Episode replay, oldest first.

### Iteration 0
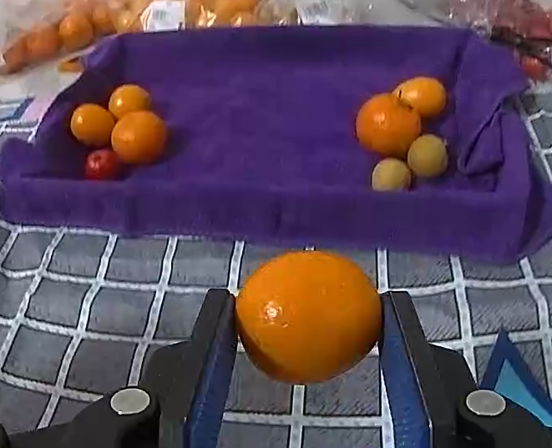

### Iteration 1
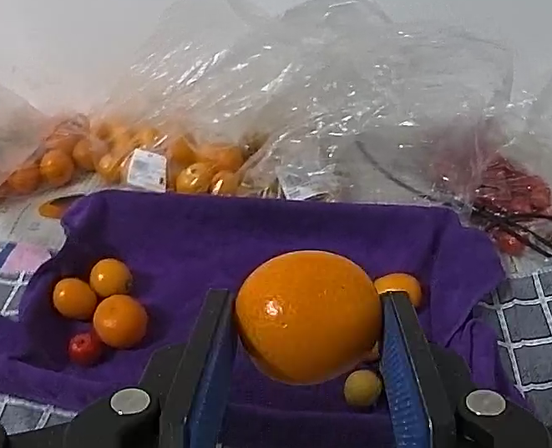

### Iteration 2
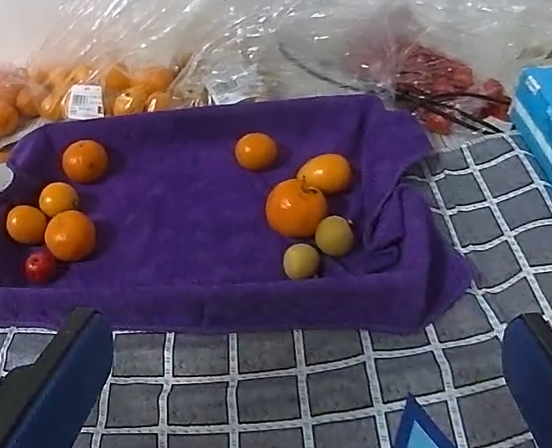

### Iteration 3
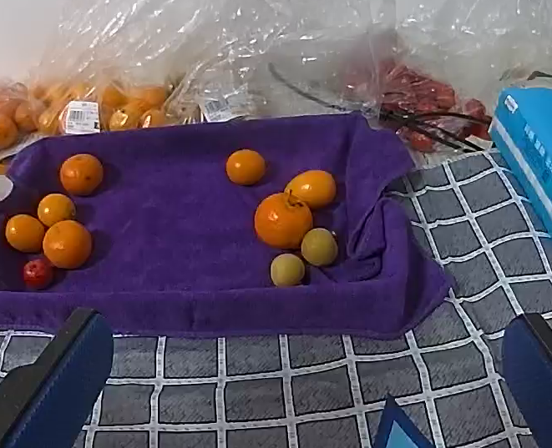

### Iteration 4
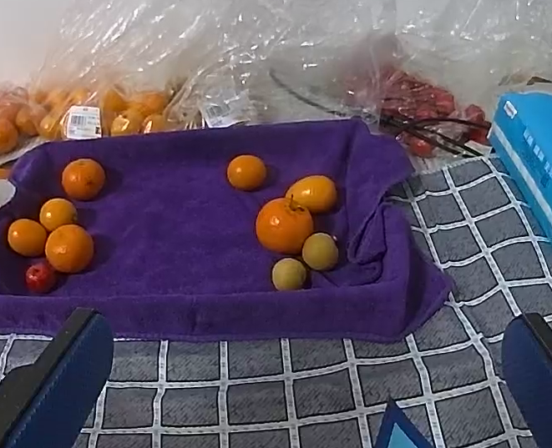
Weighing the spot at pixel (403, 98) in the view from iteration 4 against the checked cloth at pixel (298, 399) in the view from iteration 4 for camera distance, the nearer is the checked cloth at pixel (298, 399) in the view from iteration 4.
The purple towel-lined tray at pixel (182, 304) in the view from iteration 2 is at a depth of 12.7 inches.
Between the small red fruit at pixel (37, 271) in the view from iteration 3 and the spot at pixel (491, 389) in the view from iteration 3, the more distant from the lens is the small red fruit at pixel (37, 271) in the view from iteration 3.
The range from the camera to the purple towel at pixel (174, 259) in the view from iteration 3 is 15.9 inches.
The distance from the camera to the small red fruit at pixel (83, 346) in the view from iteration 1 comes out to 14.0 inches.
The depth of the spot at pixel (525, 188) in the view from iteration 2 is 14.8 inches.
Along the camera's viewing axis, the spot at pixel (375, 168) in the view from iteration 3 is 16.4 inches out.
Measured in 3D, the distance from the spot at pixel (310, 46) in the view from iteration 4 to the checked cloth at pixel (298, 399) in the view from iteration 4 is 11.7 inches.
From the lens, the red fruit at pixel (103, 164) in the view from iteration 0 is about 13.8 inches away.
